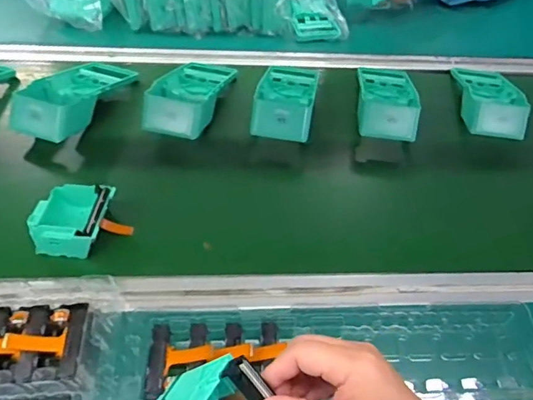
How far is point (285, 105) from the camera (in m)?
0.640
